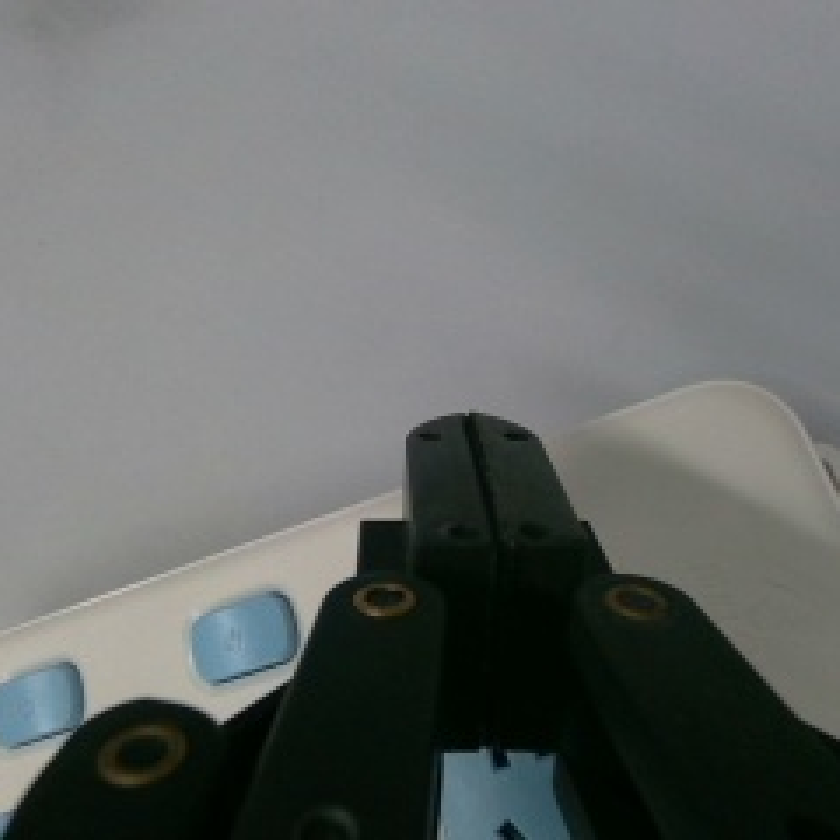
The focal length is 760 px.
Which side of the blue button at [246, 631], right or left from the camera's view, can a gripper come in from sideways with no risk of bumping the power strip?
left
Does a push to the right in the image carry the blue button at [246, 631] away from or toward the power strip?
toward
